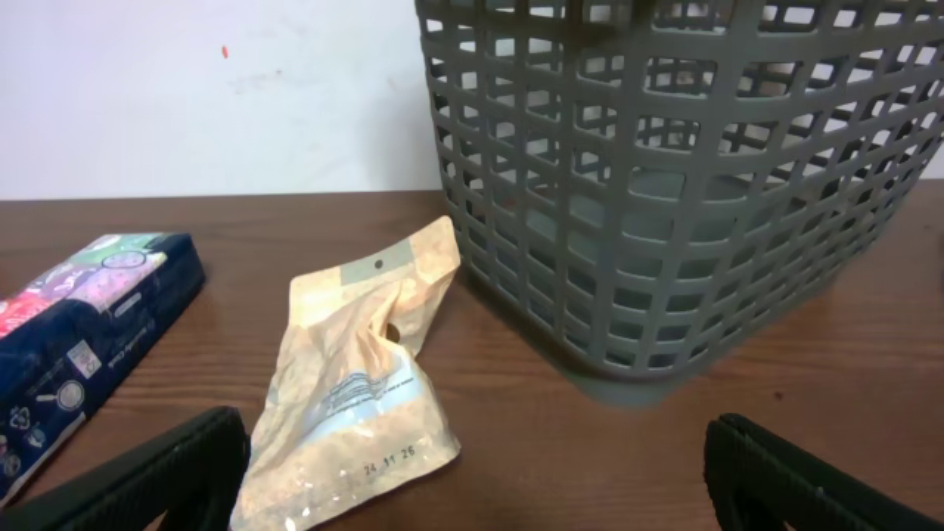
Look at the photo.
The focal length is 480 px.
Operator: Would a block dropped immediately to the image-right of the blue tissue pack crowd the space between the blue tissue pack and the beige pouch?
Robot: yes
Operator: Which way do you tap the beige pouch, left or right in this view, to close the gap between it and the blue tissue pack?
Robot: left
Operator: If you swept your eyes down from the top edge of the picture, which of the blue tissue pack or the beige pouch would you come to first?
Robot: the blue tissue pack
